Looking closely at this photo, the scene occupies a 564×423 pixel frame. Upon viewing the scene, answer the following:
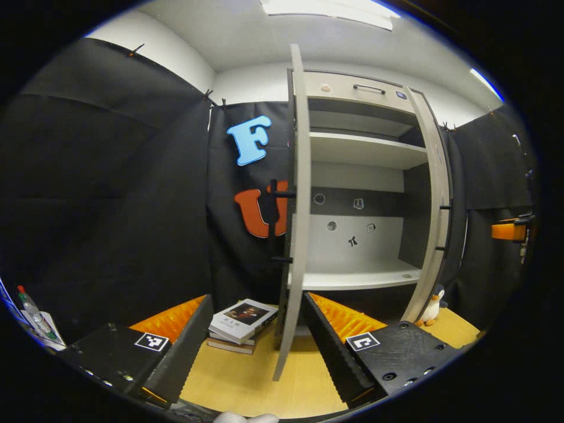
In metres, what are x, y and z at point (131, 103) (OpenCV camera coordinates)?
(-0.544, -0.470, 0.418)

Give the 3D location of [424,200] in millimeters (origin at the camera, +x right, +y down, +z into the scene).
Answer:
(513, -47, 534)

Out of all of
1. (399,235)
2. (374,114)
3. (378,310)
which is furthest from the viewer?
(399,235)

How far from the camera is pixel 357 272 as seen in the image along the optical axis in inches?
22.34

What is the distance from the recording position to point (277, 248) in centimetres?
101.7

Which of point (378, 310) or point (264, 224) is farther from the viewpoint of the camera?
point (264, 224)

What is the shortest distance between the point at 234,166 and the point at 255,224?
383 millimetres

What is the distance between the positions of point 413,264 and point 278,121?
104.5 cm

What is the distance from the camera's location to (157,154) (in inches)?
24.51

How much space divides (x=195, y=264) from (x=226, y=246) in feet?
0.712

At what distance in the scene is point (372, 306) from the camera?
0.629m

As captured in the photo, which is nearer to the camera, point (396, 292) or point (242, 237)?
point (396, 292)

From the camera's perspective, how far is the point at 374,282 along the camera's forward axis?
466 millimetres

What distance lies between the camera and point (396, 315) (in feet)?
1.692

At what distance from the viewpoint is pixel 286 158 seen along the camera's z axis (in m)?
1.001

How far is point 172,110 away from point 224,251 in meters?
0.901

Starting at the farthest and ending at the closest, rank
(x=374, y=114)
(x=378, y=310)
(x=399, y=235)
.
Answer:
1. (x=399, y=235)
2. (x=378, y=310)
3. (x=374, y=114)

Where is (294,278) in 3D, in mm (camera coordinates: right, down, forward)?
(16, 91, 215)

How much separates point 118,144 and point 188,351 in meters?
0.728

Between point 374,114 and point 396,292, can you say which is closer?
point 374,114

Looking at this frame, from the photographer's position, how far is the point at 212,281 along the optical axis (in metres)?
1.036

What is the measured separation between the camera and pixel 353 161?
650mm

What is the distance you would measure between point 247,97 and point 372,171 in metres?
1.288
